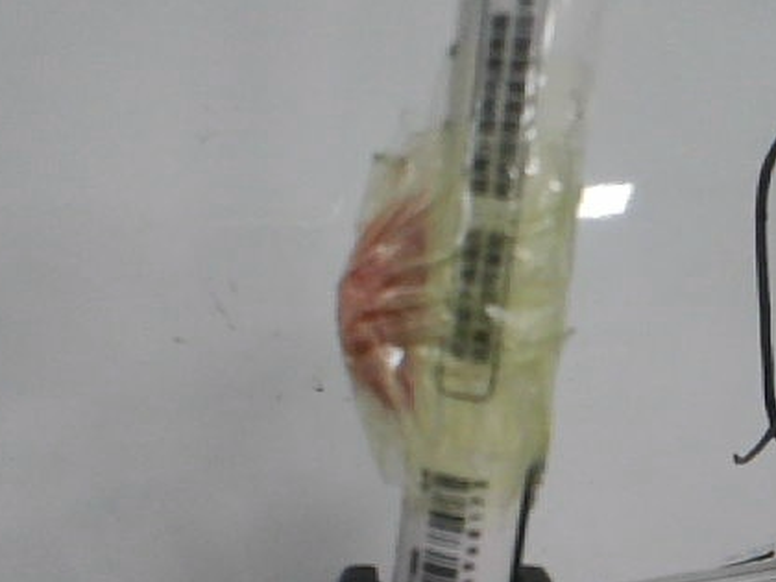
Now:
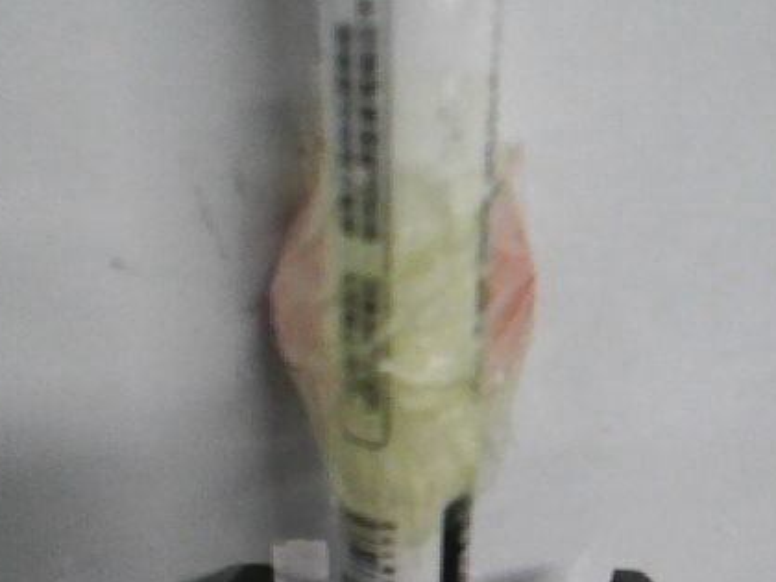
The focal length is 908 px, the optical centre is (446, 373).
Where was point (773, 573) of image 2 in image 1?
[653, 520]
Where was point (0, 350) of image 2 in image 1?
[121, 398]
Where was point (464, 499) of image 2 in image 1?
moved
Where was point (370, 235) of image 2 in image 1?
moved
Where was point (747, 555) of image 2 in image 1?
[626, 505]
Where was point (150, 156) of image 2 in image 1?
[185, 279]
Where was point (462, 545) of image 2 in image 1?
moved
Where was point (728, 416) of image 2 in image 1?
[569, 397]
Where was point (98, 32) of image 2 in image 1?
[155, 224]
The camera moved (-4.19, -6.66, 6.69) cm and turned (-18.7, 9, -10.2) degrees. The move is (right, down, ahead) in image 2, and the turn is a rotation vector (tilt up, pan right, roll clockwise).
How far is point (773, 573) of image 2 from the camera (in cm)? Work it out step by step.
In image 1: (653, 520)
Lens distortion: small
With the camera's turn undone = (653, 520) rotated by (18.7, -9, 10.2) degrees = (504, 243)
Shift in y = 243 - 573 = -330 px
Pixels from centre = 243 - 373 = -130 px
Depth = (focal length · move down - pixels from centre · move ahead) / shift = (908 · (-6.66) - (-130) · 6.69) / (-330) = (-6047.28 - (-869.7)) / (-330) = -5177.58 / (-330) = 15.7 cm
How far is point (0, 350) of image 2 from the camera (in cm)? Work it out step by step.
In image 1: (121, 398)
Lens distortion: small
With the camera's turn undone = (121, 398) rotated by (18.7, -9, 10.2) degrees = (-48, 2)
Shift in y = 2 - 350 = -348 px
Pixels from centre = 2 - 373 = -371 px
Depth = (focal length · move down - pixels from centre · move ahead) / shift = (908 · (-6.66) - (-371) · 6.69) / (-348) = (-6047.28 - (-2481.99)) / (-348) = -3565.29 / (-348) = 10.2 cm
